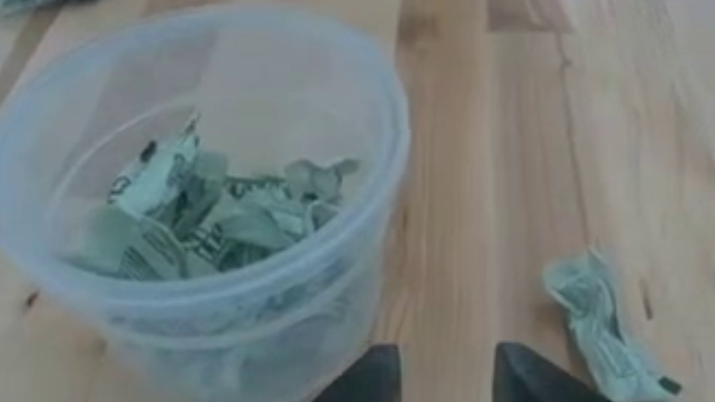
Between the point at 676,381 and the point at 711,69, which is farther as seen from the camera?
the point at 711,69

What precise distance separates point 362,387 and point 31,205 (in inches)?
4.96

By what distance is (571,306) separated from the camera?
22.9 centimetres

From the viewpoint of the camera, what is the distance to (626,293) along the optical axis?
9.43 inches

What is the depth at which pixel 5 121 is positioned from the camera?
185 mm

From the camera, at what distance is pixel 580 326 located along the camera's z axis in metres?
0.225

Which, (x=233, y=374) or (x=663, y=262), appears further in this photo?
(x=663, y=262)

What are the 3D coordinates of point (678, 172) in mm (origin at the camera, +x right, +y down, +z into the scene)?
(126, -11, 277)

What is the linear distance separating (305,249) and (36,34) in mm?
282

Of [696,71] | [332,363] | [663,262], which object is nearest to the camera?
[332,363]

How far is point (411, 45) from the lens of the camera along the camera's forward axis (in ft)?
1.129

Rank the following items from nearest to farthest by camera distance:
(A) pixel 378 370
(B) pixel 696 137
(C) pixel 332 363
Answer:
(A) pixel 378 370 → (C) pixel 332 363 → (B) pixel 696 137

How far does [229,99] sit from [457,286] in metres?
0.098

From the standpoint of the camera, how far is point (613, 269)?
247 mm

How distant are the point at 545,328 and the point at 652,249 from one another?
54mm

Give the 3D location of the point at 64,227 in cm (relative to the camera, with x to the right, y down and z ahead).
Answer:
(-7.5, 0.7, 18.6)

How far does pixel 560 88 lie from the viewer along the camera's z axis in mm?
316

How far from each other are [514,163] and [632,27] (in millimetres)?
112

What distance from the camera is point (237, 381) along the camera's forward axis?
0.669ft

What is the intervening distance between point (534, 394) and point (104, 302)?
9.7cm

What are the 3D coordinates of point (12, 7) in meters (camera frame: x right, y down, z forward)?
(-0.181, -0.101, 0.387)

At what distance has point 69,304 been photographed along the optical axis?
154mm

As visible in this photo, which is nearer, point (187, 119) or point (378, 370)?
point (378, 370)
